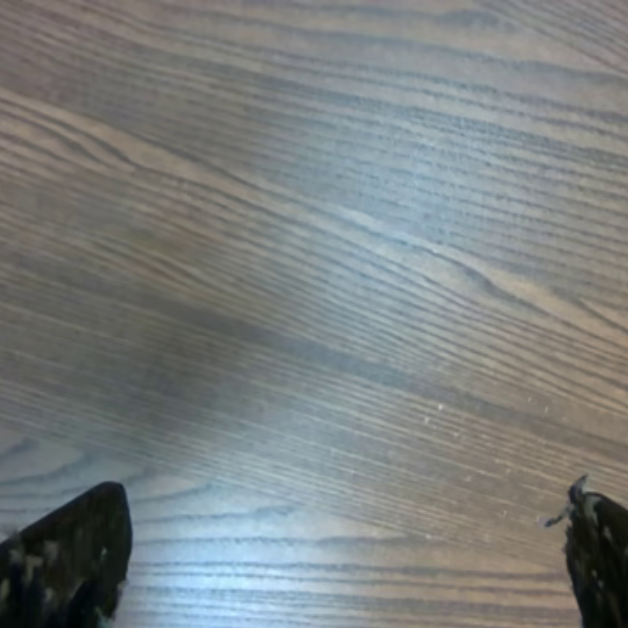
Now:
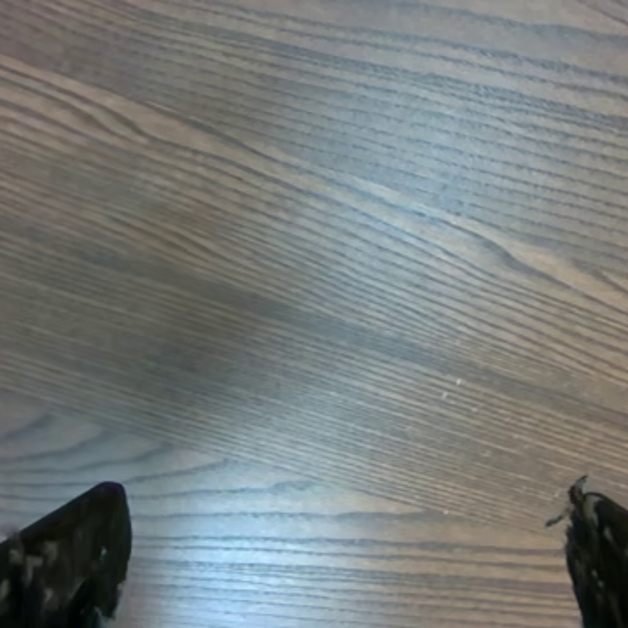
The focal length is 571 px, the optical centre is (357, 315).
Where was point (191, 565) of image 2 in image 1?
[172, 592]
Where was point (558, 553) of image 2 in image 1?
[540, 576]
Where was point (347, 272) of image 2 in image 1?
[330, 298]
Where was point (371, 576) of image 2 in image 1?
[354, 601]
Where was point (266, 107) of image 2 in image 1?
[252, 137]
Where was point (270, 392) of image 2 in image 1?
[253, 417]
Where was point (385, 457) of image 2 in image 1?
[368, 482]
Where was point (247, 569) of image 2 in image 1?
[229, 595]
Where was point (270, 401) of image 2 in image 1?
[253, 426]
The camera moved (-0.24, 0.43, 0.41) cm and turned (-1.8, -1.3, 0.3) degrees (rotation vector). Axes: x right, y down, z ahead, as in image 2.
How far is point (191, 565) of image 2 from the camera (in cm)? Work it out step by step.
In image 1: (172, 592)
Lens distortion: small
Corrected for the turn = (172, 592) rotated by (1.8, 1.3, -0.3) degrees = (190, 569)
Parallax in y = 569 - 565 = 4 px, too small to triangulate
Estimated depth: about 31.8 cm
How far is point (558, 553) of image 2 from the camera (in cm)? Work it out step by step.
In image 1: (540, 576)
Lens distortion: small
Corrected for the turn = (540, 576) rotated by (1.8, 1.3, -0.3) degrees = (553, 555)
Parallax in x = 553 - 558 = -5 px, too small to triangulate
Estimated depth: about 35.1 cm
